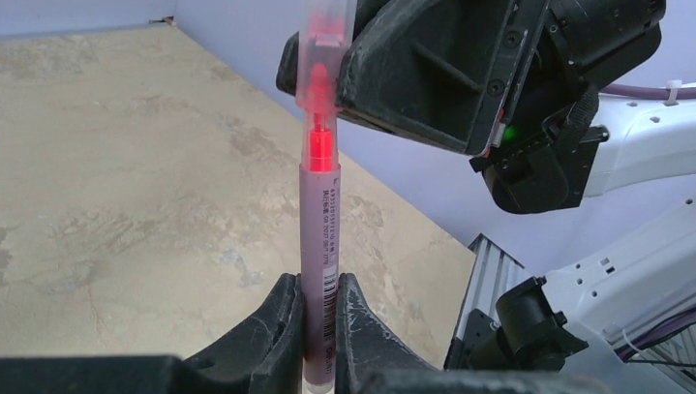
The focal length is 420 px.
the surface at (x=214, y=47) observed depth	32 inches.
est. distance the surface at (x=519, y=139) to the surface at (x=214, y=47)	28 inches.
the surface at (x=432, y=353) vs the surface at (x=519, y=139) farther	The surface at (x=432, y=353).
far object the surface at (x=551, y=256) vs the surface at (x=19, y=213)	The surface at (x=551, y=256).
the surface at (x=510, y=220) camera range	29 inches.
range to the surface at (x=216, y=26)	31 inches.
